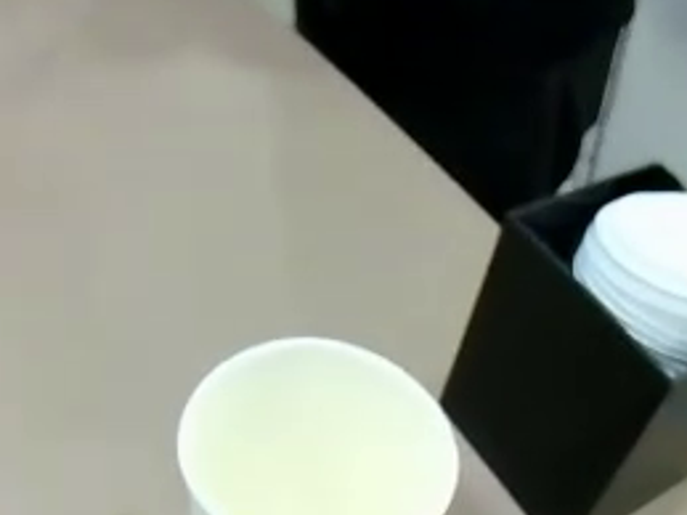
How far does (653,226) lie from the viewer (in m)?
0.44

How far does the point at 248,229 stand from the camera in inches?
23.85

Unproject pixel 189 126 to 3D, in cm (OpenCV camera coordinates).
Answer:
(-10.7, -9.4, 67.4)

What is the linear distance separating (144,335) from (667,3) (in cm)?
296.5

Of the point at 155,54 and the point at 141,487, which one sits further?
the point at 155,54

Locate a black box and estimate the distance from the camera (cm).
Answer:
(555, 386), 43.7 cm

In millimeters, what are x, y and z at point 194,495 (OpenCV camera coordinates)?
(-44, 71, 282)

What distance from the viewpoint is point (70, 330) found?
0.53 metres

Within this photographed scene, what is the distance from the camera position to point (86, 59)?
719mm

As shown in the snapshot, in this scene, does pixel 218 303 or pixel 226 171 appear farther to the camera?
pixel 226 171

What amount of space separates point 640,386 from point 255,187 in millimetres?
321

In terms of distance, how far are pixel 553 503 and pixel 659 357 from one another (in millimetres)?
97

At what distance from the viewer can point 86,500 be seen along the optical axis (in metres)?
0.45

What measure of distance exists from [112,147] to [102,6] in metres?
0.20

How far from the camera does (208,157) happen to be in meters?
0.65

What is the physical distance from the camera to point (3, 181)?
0.61 meters

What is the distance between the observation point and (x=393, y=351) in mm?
550
